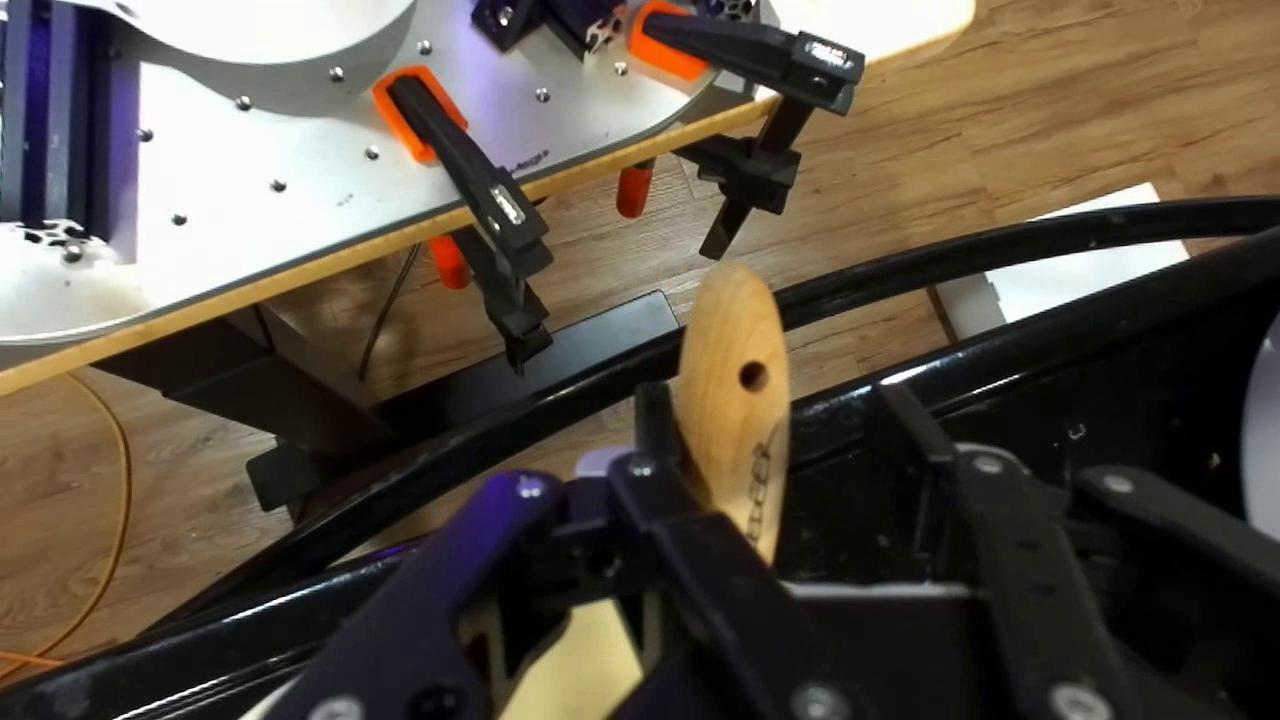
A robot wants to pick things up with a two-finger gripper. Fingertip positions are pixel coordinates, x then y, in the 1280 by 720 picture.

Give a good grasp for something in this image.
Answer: [[426, 194], [497, 154]]

